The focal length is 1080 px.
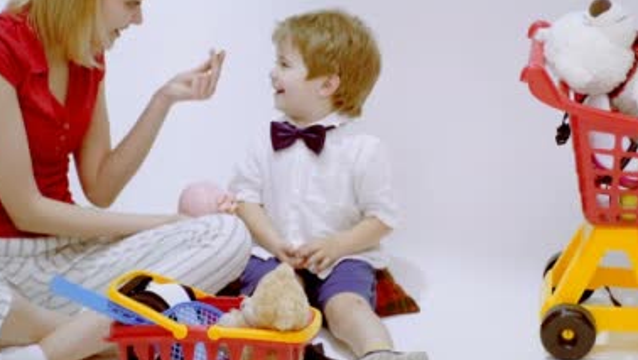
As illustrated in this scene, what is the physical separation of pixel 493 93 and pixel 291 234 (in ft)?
3.00

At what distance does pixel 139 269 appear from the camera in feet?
7.35

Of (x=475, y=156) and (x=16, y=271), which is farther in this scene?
(x=475, y=156)

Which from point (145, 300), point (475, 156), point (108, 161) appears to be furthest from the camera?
point (475, 156)

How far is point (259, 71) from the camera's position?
3324 mm

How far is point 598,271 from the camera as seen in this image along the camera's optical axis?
243cm

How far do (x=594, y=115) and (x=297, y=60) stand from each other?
740mm

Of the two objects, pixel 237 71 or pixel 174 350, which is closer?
pixel 174 350

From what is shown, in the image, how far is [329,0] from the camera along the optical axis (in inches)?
128

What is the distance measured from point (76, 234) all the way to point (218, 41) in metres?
1.27

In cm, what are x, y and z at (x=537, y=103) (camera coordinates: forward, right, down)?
(316, 64, -22)

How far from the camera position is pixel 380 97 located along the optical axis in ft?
10.4

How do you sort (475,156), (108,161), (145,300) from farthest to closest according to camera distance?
(475,156)
(108,161)
(145,300)

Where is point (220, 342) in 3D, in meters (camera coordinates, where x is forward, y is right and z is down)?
(1.90, -0.17, 0.28)

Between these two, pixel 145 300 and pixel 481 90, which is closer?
pixel 145 300

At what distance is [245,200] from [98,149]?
359 millimetres

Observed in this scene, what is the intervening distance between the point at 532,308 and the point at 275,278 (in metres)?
0.86

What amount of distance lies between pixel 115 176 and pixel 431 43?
1116mm

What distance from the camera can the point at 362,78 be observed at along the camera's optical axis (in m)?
2.58

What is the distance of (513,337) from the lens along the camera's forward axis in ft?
7.75

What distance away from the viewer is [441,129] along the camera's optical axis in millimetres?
3151

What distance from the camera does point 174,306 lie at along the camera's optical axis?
6.64ft

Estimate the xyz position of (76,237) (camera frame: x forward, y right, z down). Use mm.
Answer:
(2345, -515, 122)
